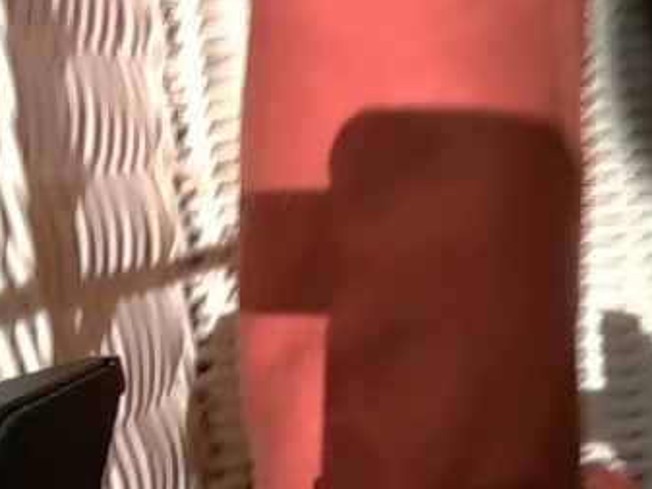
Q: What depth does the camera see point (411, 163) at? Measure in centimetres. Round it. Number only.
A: 12
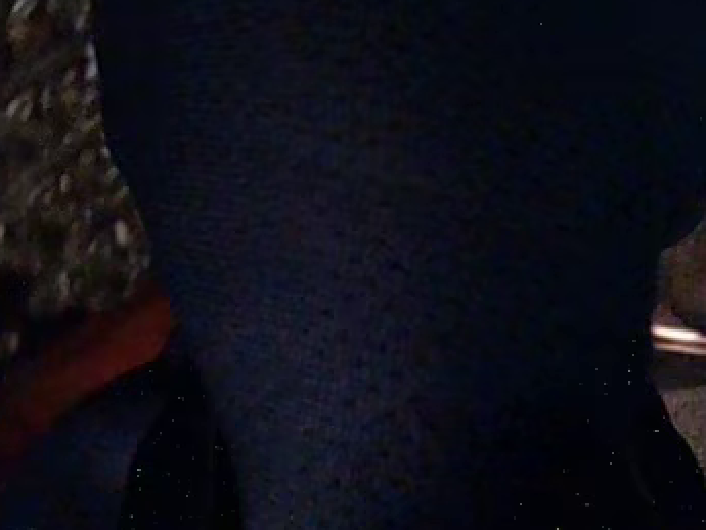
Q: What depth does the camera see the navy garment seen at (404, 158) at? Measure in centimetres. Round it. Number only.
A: 7
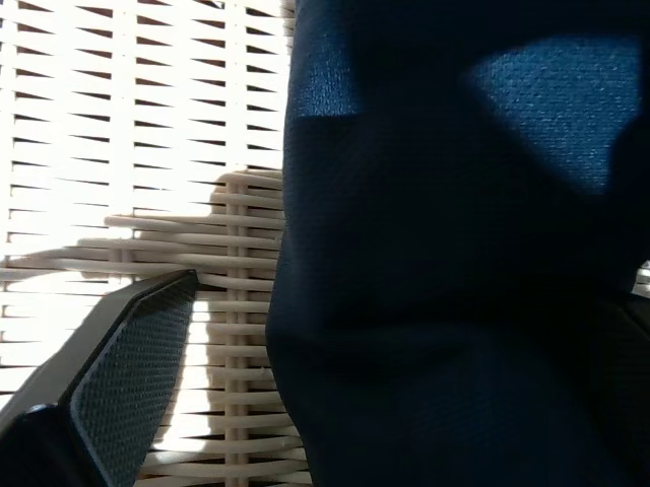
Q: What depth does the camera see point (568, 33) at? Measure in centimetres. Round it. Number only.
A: 8
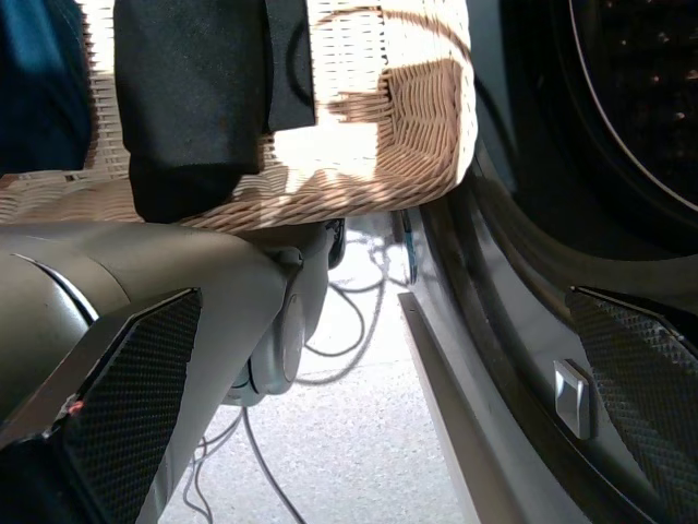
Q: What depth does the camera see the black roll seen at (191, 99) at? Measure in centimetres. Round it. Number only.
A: 24
